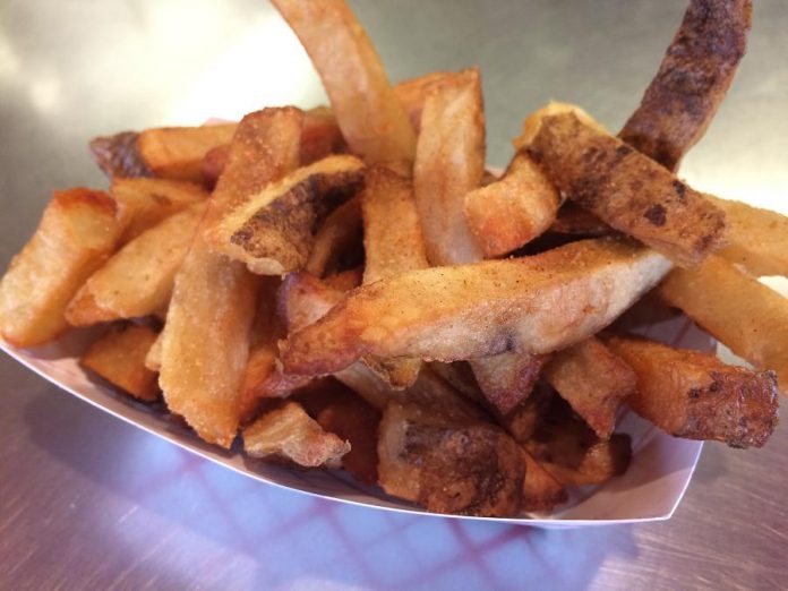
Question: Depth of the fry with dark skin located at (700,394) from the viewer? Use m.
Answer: 0.215 meters

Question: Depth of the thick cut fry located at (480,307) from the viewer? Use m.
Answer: 0.201 meters

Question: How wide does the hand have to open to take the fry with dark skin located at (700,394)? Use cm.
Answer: 1.7 centimeters

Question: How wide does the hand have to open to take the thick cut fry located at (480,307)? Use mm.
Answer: 17 millimeters

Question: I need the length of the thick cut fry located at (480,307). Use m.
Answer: 0.073 meters

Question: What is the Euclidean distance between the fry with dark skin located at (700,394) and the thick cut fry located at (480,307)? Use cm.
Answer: 4.9 centimeters

